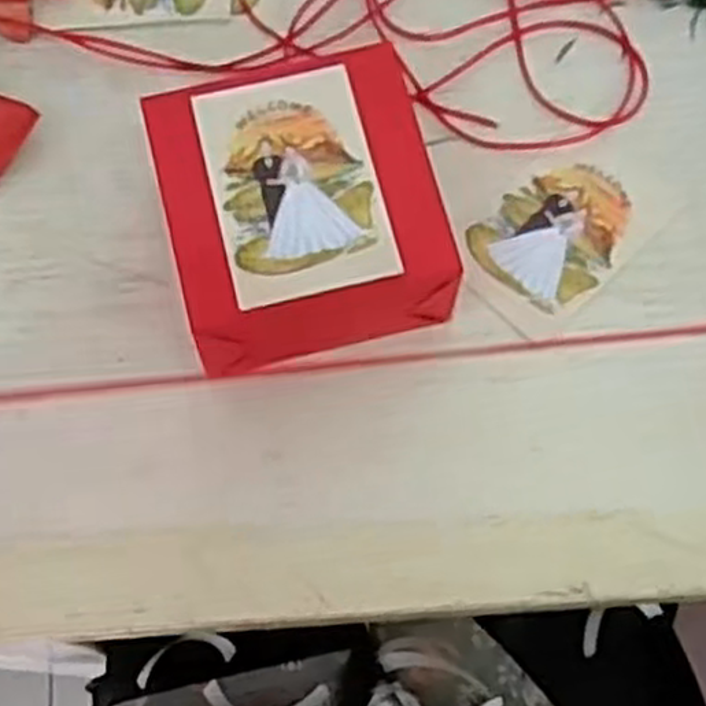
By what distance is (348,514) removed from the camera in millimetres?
377

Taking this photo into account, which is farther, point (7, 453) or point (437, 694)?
point (437, 694)

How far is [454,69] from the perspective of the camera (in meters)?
0.449

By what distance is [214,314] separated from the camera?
0.352 meters

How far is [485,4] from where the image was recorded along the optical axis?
46.0cm

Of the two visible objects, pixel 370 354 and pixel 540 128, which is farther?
pixel 540 128

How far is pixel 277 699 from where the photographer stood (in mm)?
550

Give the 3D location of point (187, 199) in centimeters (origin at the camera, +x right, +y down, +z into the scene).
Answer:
(-6.1, -5.6, 36.6)

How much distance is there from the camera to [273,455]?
1.272ft

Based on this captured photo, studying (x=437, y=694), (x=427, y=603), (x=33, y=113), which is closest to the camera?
(x=427, y=603)

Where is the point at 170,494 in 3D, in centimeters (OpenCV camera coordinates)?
(-7.1, 5.5, 38.1)

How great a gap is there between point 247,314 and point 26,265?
0.394 ft

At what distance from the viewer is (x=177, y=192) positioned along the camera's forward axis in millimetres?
367

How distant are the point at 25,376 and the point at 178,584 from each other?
4.19 inches

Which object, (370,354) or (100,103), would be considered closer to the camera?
(370,354)

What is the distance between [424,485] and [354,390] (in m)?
0.047

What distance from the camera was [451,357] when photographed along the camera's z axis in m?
0.395

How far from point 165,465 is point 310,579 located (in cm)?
7.3

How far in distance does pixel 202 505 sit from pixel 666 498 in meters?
0.179

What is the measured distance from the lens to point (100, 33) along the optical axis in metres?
0.454

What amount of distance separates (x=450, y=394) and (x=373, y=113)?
11.1 cm

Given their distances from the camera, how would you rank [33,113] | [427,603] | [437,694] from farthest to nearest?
[437,694] → [33,113] → [427,603]

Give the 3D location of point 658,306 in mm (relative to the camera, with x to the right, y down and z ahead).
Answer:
(124, -18, 408)
